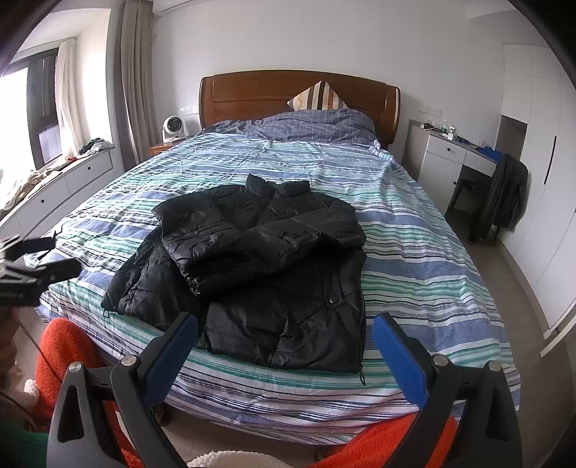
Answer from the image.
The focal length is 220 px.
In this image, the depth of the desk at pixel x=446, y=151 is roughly 1.29 metres.
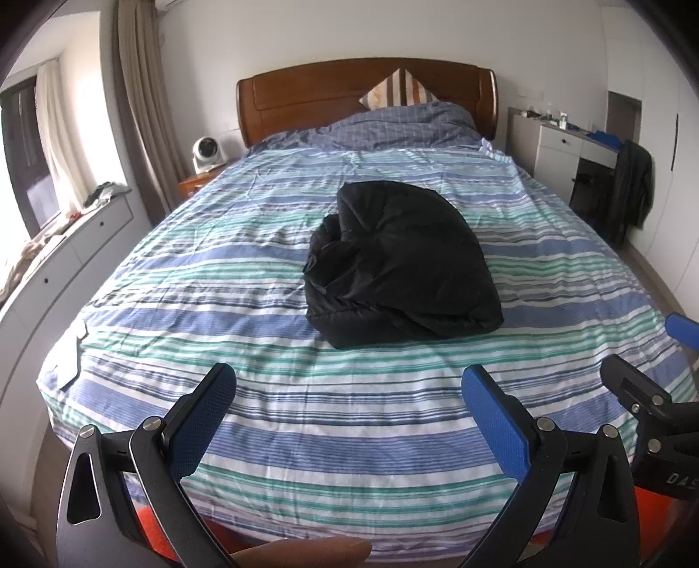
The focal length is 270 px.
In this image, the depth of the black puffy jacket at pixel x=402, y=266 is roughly 0.30 metres.
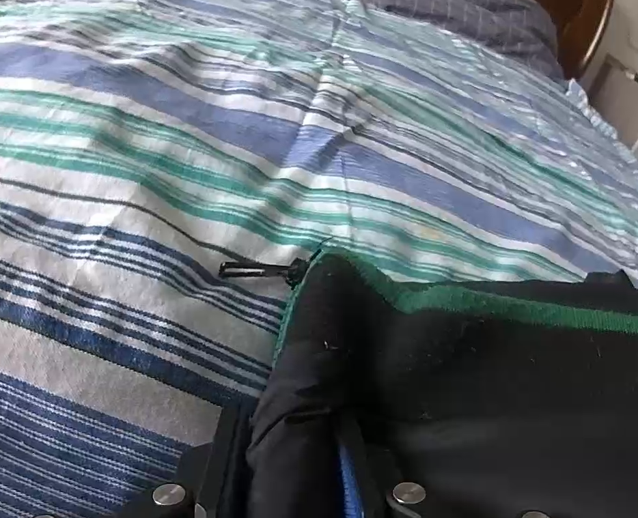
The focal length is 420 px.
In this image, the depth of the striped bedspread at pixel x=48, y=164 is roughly 0.15 metres.
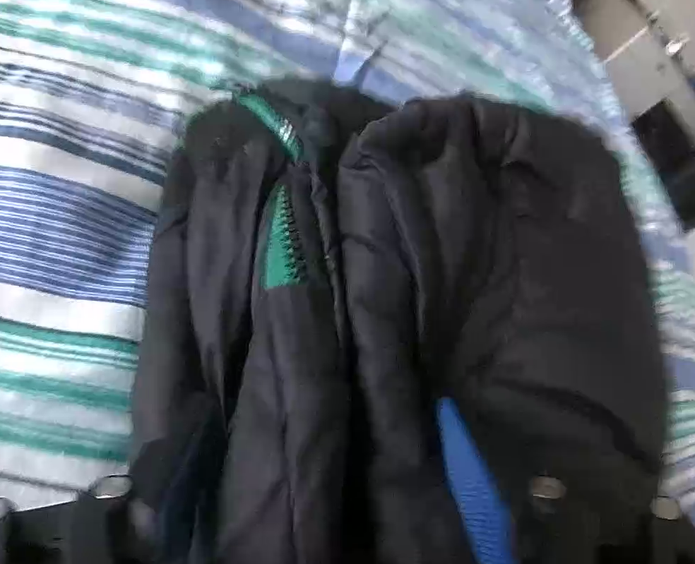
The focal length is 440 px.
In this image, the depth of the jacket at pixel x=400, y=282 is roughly 0.14 metres.
